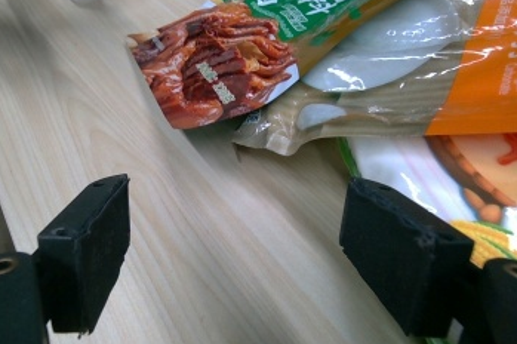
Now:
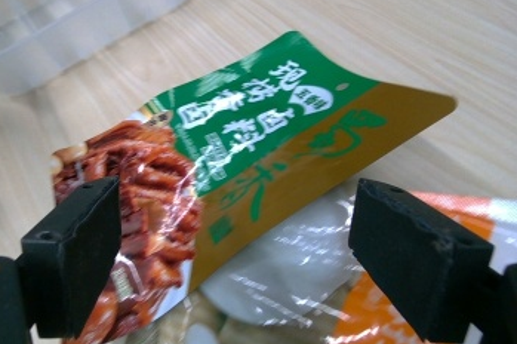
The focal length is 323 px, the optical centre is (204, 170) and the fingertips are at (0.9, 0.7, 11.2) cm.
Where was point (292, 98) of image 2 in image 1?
out of view
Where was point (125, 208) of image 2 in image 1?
[214, 49]
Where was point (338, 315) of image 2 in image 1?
[462, 52]
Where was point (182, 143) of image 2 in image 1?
[259, 13]
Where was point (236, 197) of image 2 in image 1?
[329, 21]
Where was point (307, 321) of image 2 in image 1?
[429, 65]
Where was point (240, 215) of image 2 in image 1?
[339, 24]
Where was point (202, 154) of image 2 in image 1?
[281, 15]
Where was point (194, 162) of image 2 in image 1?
[275, 19]
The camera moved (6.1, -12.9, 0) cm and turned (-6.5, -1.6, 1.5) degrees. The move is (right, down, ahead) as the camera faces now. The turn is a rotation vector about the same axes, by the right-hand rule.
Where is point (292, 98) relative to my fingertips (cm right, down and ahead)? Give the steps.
Match in image 1: out of view, so can't triangulate
Depth by eye ~ 23.0 cm
Right of the camera = (x - centre x) * depth / focal length = (292 - 204) * 23.0 / 323 = 6.3 cm
Down from the camera = (y - centre y) * depth / focal length = (98 - 170) * 23.0 / 323 = -5.1 cm
From the fingertips = (right, down, depth) - fingertips = (6.3, -5.1, 23.0) - (0.9, 0.7, 11.2) = (5.4, -5.8, 11.8) cm
Between the fingers? no
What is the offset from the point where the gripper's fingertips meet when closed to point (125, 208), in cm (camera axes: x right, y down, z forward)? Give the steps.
Match in image 1: (214, 49)
Lens distortion: small
Corrected for the turn = (214, 49) rotated by (6.5, 1.6, -1.5) degrees = (220, 5)
Parallax in y = 5 - 208 = -203 px
Pixels from centre = 5 - 170 = -165 px
Depth = (focal length * move down - pixels from centre * move ahead) / parallax = (323 * (-12.9) - (-165) * 0) / (-203) = (-4166.7 - 0) / (-203) = -4166.7 / (-203) = 20.5 cm
Right of the camera = (x - centre x) * depth / focal length = (125 - 204) * 20.5 / 323 = -5.0 cm
Down from the camera = (y - centre y) * depth / focal length = (208 - 170) * 20.5 / 323 = 2.4 cm
From the fingertips = (right, down, depth) - fingertips = (-5.0, 2.4, 20.5) - (0.9, 0.7, 11.2) = (-5.9, 1.7, 9.3) cm
Between the fingers? no
